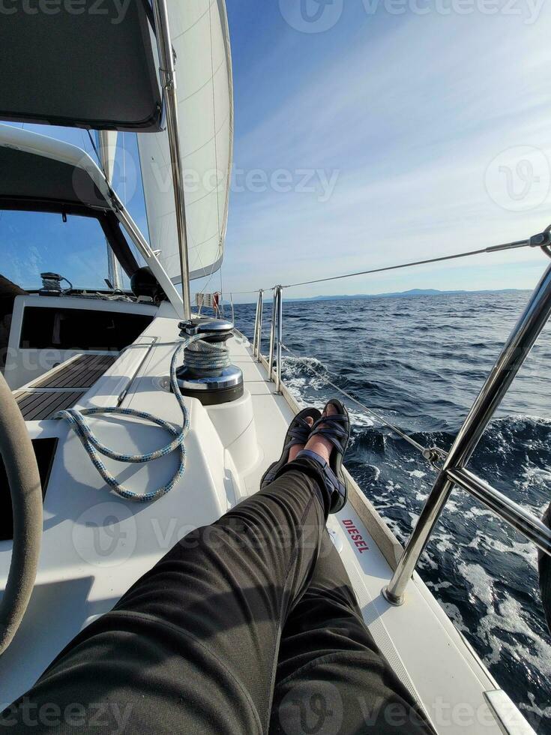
Relative to the camera, the chrome winch drum located at (205, 373) sits at a depth of ninety-eight centimetres.
Compared with the point at (111, 590), the point at (79, 29) is farther from the lens by thirty-eight centimetres.
The point at (37, 60) is at a depth of one hundred one centimetres.
The camera sees the point at (135, 468) at a depth of sixty-five centimetres.
